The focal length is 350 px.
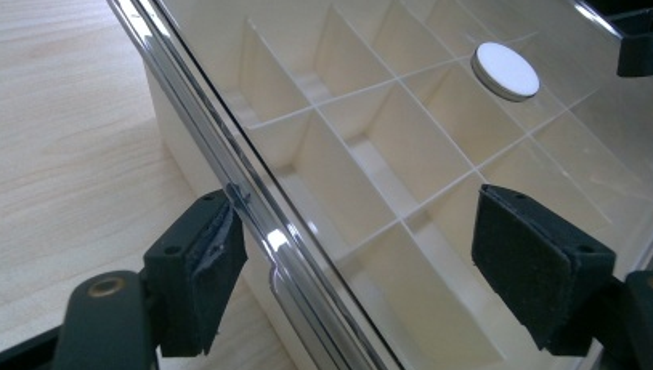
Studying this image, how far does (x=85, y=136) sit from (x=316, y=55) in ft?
0.46

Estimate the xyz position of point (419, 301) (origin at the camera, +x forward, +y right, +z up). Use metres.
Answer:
(0.151, 0.040, -0.051)

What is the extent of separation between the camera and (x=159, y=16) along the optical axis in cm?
10.3

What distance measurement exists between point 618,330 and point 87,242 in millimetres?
176

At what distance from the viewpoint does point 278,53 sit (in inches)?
8.16

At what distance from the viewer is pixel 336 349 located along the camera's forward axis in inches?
3.09

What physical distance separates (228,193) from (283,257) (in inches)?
0.80

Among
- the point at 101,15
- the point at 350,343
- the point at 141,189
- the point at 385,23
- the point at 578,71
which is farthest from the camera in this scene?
the point at 578,71

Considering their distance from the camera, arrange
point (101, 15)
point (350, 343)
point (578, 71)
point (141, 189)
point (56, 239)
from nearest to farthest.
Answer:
1. point (350, 343)
2. point (56, 239)
3. point (141, 189)
4. point (101, 15)
5. point (578, 71)

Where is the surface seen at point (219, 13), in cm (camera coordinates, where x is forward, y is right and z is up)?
(16.4, -5.1, 8.1)

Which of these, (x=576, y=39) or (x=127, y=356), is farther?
(x=576, y=39)

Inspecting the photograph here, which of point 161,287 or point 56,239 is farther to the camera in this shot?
point 56,239

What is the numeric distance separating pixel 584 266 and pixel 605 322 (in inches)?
0.43

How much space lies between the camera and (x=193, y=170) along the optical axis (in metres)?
0.15

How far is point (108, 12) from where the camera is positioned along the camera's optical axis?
21.2cm

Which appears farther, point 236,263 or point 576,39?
point 576,39

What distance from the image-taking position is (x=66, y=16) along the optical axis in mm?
201

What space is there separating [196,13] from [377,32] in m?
0.14

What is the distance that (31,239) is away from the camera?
142 millimetres

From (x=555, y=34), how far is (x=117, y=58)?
307mm

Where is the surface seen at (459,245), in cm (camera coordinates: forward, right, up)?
(19.9, 7.6, -3.5)

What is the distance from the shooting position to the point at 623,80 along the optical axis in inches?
9.87

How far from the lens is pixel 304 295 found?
0.08m
